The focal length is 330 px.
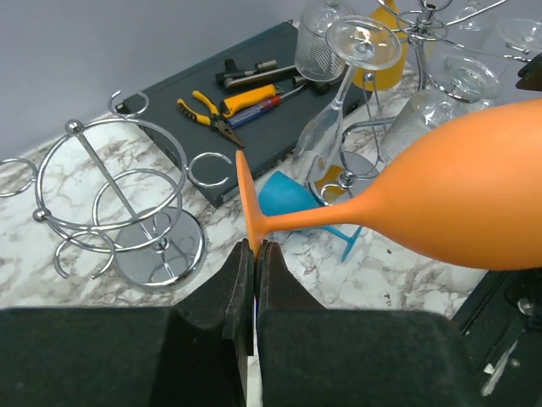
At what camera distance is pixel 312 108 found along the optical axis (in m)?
0.669

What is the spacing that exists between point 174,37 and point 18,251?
48.1 cm

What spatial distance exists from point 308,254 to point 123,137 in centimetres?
42.7

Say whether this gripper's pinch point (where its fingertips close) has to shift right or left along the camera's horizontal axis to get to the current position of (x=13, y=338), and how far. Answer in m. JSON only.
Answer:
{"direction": "left", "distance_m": 0.019}

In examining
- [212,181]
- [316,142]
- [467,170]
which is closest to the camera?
[467,170]

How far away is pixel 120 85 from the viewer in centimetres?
65.4

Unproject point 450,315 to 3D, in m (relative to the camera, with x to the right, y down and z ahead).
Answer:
(0.284, 0.174, 0.530)

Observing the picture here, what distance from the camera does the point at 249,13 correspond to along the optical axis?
0.748m

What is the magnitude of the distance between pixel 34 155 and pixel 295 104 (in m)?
0.510

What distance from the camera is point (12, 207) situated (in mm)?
562

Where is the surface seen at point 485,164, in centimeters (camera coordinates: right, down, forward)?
(8.6, -1.7, 13.4)

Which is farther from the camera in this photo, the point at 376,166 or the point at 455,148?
the point at 376,166

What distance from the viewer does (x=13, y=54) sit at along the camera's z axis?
50.1cm

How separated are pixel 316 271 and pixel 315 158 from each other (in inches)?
7.88

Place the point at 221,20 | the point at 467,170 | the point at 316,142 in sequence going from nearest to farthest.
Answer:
the point at 467,170 < the point at 316,142 < the point at 221,20

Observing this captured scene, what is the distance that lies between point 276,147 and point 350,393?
59.9 cm

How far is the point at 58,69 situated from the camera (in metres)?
0.558

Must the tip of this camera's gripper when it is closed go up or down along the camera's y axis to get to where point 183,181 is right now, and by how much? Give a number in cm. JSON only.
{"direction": "up", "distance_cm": 4.5}

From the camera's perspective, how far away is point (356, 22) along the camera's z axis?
0.313 metres

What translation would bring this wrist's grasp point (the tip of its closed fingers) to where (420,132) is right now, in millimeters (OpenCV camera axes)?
(150, -92, 174)

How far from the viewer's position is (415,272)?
0.562 metres

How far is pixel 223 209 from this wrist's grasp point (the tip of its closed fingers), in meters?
0.450

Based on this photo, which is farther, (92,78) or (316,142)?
(92,78)

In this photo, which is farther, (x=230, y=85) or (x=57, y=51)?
(x=230, y=85)

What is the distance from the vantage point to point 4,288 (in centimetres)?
49.6

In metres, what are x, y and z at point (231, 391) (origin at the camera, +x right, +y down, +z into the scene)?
(-0.009, 0.040, 0.072)

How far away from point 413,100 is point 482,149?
218 millimetres
